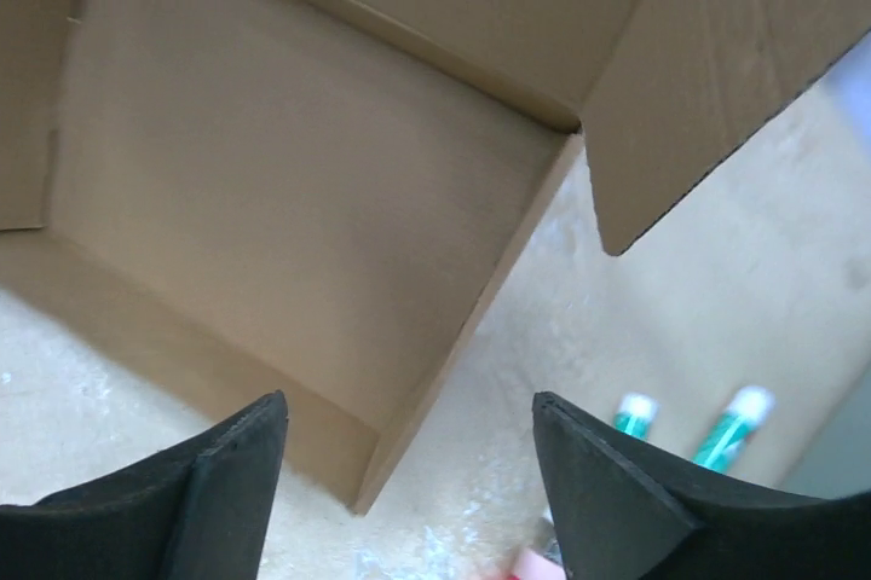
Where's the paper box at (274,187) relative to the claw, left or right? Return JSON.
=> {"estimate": "left"}
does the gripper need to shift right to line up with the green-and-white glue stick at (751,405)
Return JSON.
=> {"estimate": true}
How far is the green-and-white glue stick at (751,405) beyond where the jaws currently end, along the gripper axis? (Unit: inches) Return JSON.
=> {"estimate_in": 3.3}
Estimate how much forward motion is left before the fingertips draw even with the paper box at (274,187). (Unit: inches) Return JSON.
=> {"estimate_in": 5.1}
